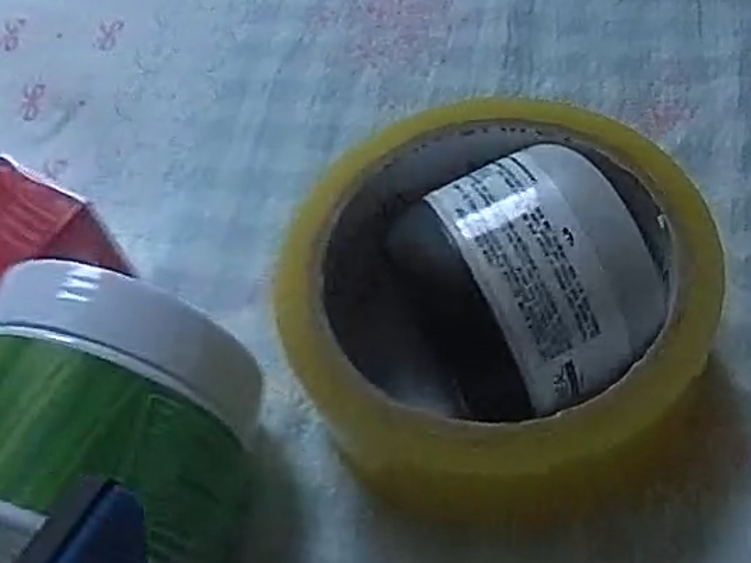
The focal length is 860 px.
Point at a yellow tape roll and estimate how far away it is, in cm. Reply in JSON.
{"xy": [530, 471], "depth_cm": 16.4}
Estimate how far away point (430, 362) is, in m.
0.177
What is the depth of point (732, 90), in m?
0.255
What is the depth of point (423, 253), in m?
0.183
